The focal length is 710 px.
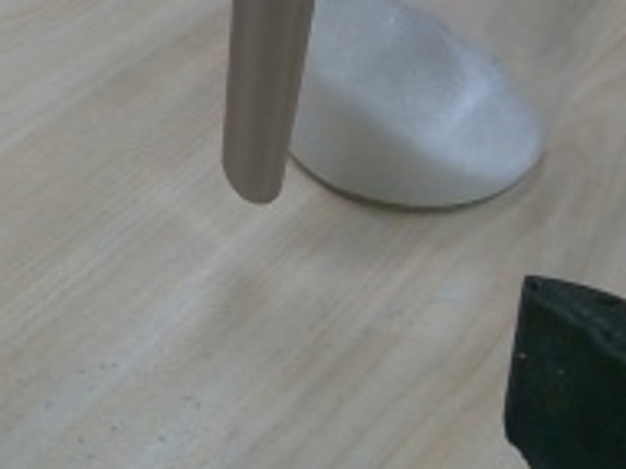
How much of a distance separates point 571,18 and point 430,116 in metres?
0.036

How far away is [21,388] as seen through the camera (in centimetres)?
15.3

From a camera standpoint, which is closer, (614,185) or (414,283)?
(414,283)

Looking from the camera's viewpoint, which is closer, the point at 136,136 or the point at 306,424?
the point at 306,424

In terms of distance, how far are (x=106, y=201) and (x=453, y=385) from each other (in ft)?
0.334

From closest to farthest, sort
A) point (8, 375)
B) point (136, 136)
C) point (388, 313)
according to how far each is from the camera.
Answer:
point (8, 375), point (388, 313), point (136, 136)

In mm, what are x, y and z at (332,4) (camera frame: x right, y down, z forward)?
(4, -51, 165)

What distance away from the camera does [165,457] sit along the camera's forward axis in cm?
14.8

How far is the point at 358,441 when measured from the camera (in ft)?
0.513

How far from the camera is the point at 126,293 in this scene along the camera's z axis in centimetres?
17.4

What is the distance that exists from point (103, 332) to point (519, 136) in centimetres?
11.8

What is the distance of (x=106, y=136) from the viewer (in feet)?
0.687

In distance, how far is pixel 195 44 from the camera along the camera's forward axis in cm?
24.2

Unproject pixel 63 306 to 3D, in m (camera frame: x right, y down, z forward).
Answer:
(-0.062, 0.018, 0.169)

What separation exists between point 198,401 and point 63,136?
0.097 meters

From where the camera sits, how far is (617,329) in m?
0.088

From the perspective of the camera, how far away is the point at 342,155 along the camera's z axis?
0.635 feet

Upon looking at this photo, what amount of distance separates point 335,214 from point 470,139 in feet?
0.128

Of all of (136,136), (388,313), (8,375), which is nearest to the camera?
(8,375)

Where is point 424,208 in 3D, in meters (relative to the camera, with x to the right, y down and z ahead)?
(0.029, -0.007, 0.203)

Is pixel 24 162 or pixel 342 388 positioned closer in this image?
pixel 342 388

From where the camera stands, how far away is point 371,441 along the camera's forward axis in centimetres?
15.7

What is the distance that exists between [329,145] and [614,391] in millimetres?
120
